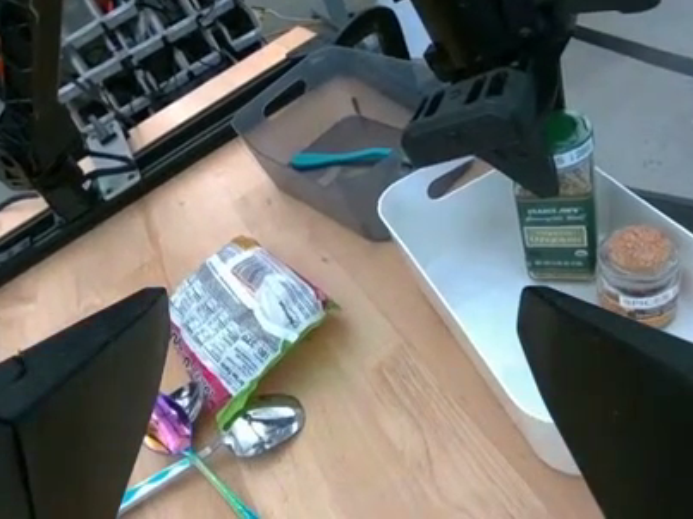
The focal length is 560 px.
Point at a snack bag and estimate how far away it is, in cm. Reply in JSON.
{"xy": [248, 306], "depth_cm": 42.1}
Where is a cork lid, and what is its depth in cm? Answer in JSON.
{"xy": [638, 246], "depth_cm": 29.9}
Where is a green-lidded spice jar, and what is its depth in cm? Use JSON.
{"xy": [558, 217], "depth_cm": 32.3}
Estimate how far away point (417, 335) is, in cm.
38.6
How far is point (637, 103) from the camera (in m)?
1.622
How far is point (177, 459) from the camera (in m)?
0.390
